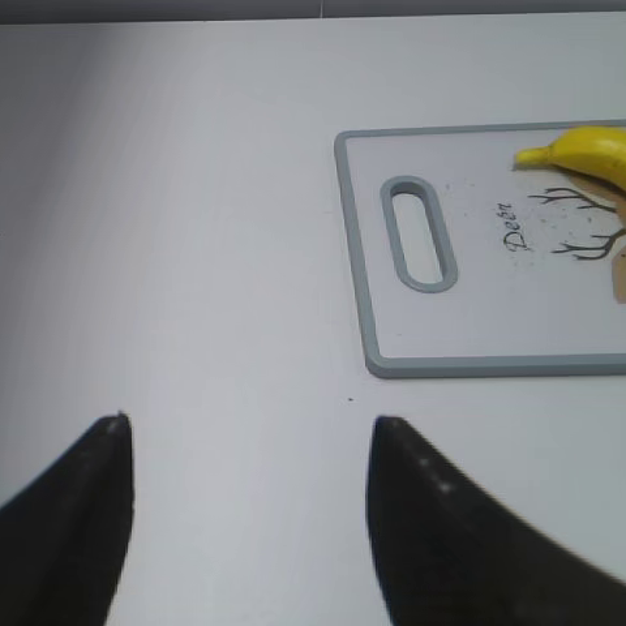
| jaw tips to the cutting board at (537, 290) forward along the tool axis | 28.9 cm |
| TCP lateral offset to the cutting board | 18.9 cm to the right |
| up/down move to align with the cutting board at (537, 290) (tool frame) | 7.0 cm down |
